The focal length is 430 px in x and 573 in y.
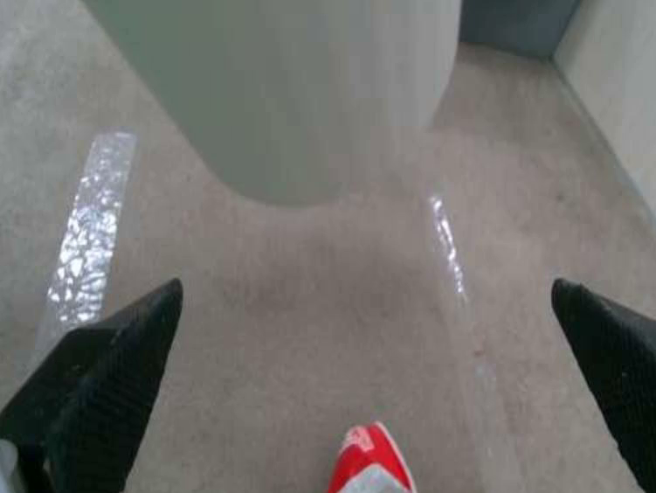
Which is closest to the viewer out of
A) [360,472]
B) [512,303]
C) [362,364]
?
[360,472]

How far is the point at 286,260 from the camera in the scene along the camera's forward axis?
485 millimetres

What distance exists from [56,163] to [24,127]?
60mm

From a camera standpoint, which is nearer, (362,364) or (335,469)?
(335,469)

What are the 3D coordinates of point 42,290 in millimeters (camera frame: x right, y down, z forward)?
(-270, 31, 397)

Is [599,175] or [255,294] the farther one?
[599,175]

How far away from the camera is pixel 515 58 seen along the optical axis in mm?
860

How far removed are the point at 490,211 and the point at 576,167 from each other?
21.1cm

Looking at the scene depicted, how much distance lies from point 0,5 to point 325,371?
0.60 metres

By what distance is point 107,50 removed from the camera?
0.60 meters

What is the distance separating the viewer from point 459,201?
613 mm

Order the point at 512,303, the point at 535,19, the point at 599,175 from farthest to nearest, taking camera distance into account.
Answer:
the point at 535,19 → the point at 599,175 → the point at 512,303

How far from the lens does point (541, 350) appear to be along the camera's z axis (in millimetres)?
509

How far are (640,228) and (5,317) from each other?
82.3 centimetres

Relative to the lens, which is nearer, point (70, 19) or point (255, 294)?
point (255, 294)

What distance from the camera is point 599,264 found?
599 mm

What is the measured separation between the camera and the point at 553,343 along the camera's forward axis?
516 mm

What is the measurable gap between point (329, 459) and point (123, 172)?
0.34 m

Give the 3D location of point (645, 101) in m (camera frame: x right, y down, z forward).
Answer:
(0.518, -0.177, 0.692)

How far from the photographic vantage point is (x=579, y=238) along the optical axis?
2.033 ft

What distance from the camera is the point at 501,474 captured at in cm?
41.1

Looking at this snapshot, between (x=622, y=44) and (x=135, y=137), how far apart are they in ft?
2.61

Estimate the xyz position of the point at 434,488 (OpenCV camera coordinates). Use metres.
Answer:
(0.100, 0.170, 0.388)
